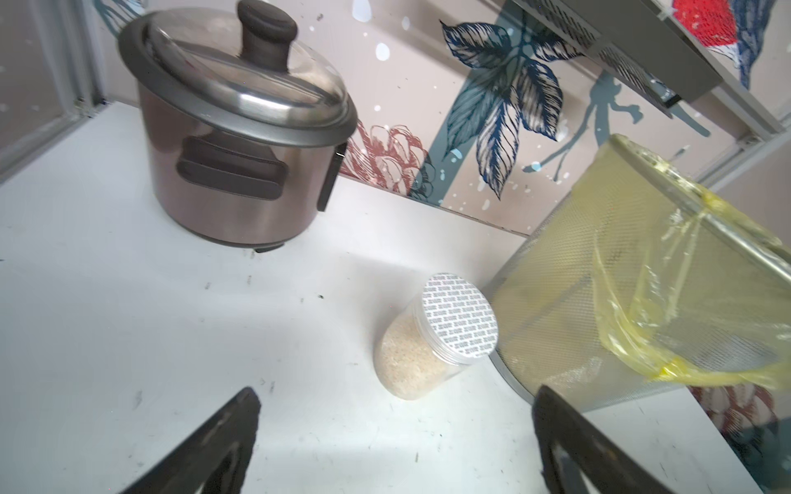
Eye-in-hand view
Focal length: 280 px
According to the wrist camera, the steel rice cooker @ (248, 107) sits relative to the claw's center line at 7.8 centimeters up.
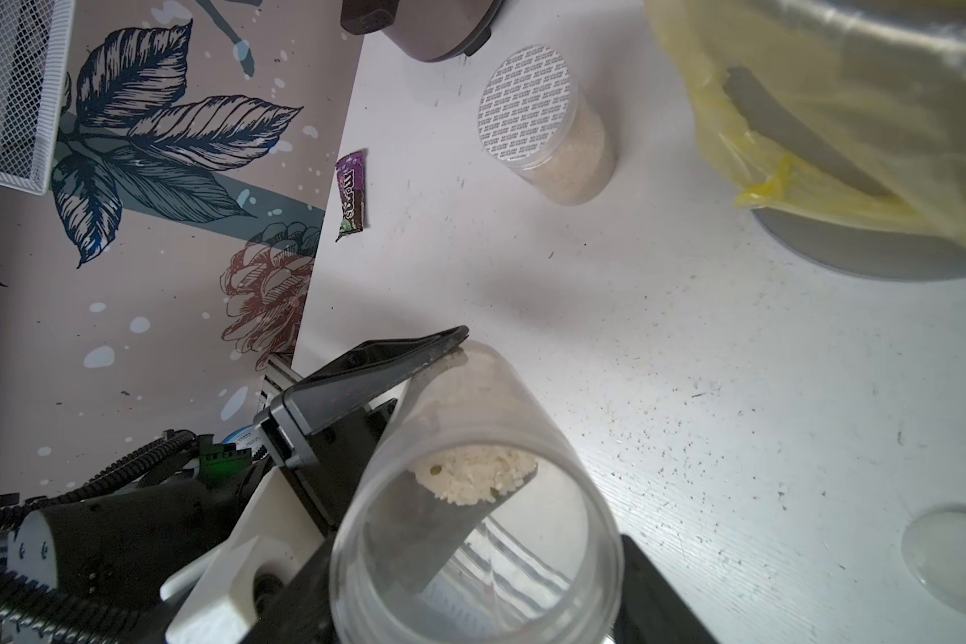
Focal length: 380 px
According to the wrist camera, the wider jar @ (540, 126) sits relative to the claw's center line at 9.1 centimeters up.
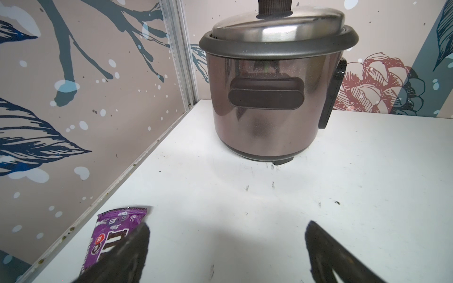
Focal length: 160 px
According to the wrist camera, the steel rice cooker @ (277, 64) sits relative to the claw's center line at 7.8 centimeters up.
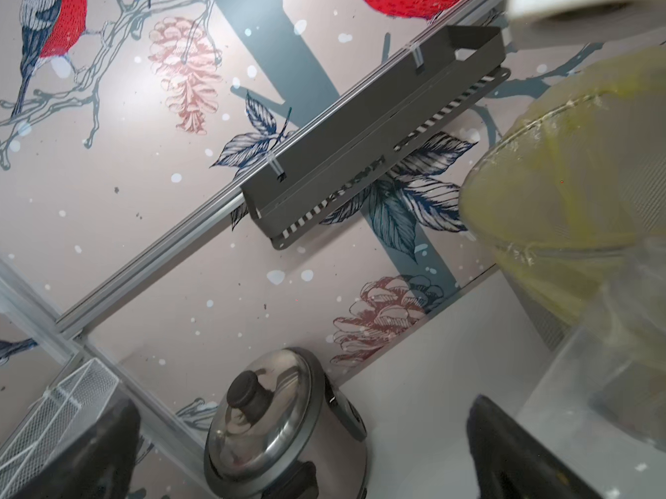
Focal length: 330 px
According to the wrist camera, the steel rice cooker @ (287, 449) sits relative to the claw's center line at 32.1 centimeters down.
